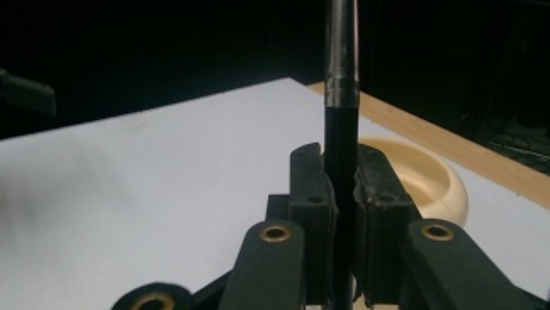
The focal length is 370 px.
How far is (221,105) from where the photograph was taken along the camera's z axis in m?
0.54

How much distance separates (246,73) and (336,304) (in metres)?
1.21

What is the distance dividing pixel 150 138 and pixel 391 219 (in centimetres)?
42.1

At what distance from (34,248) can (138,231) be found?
7.6 cm

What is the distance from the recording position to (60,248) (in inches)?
12.03

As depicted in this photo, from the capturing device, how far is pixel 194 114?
1.688 ft

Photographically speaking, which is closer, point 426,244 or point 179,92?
point 426,244

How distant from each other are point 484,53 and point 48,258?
1.56 meters

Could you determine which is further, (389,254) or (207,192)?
(207,192)

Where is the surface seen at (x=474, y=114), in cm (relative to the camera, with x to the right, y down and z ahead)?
(86.4, -17.7, 153.0)

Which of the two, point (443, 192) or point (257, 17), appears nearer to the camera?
point (443, 192)

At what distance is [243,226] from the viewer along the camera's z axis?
1.068ft

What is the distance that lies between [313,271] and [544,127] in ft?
7.35

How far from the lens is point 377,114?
0.56m

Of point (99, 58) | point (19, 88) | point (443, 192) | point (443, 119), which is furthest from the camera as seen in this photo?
point (443, 119)

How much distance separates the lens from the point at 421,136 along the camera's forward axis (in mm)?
498

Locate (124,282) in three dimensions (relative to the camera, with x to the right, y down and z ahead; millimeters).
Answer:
(-108, 92, 277)

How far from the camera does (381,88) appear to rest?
1.59 metres

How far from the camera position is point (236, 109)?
526mm

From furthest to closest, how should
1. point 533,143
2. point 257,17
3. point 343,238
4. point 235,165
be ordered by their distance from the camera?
point 533,143, point 257,17, point 235,165, point 343,238

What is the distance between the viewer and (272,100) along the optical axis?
1.821 feet

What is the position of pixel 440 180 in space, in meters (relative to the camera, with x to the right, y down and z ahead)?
(0.105, 0.016, 0.226)

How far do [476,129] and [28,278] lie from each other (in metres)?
1.67
